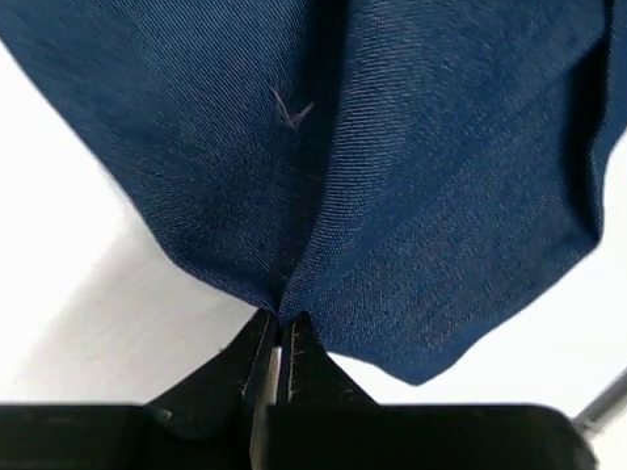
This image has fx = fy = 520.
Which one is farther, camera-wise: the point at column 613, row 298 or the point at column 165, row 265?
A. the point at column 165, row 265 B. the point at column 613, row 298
B. the point at column 613, row 298
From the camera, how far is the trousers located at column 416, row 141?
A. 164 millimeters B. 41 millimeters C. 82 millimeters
A. 164 millimeters
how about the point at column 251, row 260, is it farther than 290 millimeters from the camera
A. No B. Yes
A. No
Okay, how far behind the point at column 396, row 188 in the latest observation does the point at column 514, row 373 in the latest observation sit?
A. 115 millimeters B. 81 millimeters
B. 81 millimeters
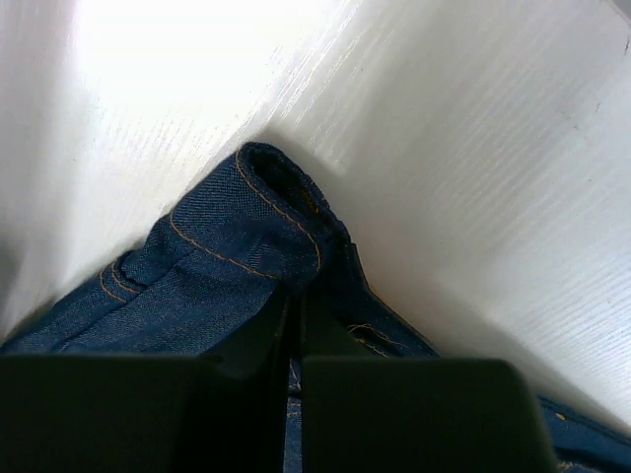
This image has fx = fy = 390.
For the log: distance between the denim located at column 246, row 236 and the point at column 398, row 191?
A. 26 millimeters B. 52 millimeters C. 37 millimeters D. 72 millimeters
B. 52 millimeters
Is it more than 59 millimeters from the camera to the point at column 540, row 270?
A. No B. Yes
B. Yes
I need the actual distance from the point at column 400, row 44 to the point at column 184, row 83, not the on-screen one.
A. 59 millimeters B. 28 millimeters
A. 59 millimeters
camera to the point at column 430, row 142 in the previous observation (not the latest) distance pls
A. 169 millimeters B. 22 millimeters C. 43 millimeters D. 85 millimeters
A. 169 millimeters
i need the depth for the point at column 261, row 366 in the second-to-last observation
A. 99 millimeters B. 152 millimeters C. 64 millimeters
A. 99 millimeters
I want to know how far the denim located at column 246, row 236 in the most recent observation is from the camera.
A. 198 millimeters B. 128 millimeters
B. 128 millimeters
